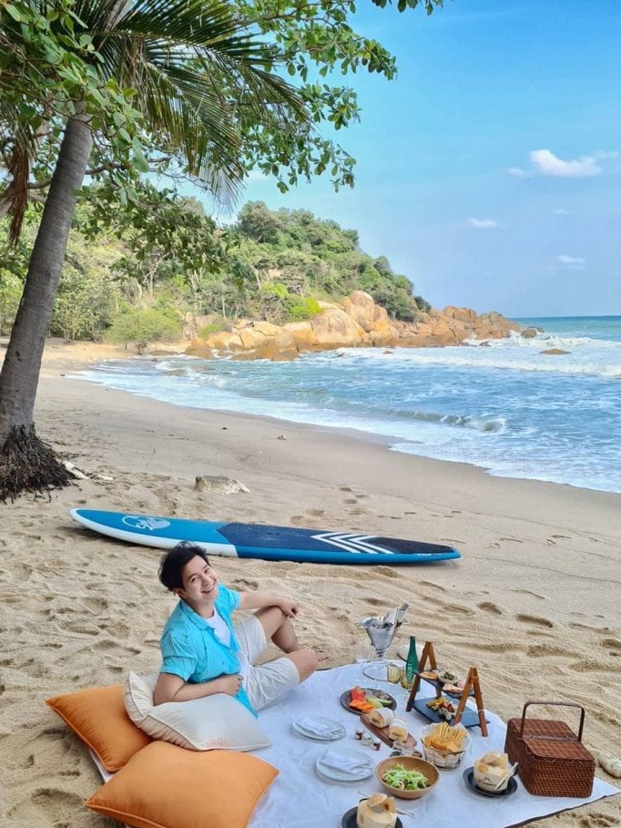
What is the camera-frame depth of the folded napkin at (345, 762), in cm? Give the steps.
Opposite edges: (320, 755), (373, 770)
Actual span across the line of sight ≈ 20.5 cm
Apparent span = √((373 − 320)² + (770 − 755)²) = 55 px
Focal length ≈ 640 px
Distance = focal length × actual span / apparent span = 640 × 20.5 / 55 = 238.5 cm
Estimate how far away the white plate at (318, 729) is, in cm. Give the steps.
Opposite edges: (290, 725), (346, 733)
Actual span across the line of sight ≈ 22.9 cm
Apparent span = √((346 − 290)² + (733 − 725)²) = 57 px
Distance = focal length × actual span / apparent span = 640 × 22.9 / 57 = 257.1 cm
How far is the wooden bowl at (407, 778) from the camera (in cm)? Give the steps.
Opposite edges: (376, 777), (439, 777)
Actual span across the line of sight ≈ 22.8 cm
Apparent span = 439 − 376 = 63 px
Distance = focal length × actual span / apparent span = 640 × 22.8 / 63 = 231.6 cm
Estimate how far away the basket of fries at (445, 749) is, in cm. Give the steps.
Opposite edges: (421, 743), (468, 743)
Actual span across the line of sight ≈ 18.1 cm
Apparent span = 468 − 421 = 47 px
Distance = focal length × actual span / apparent span = 640 × 18.1 / 47 = 246.5 cm
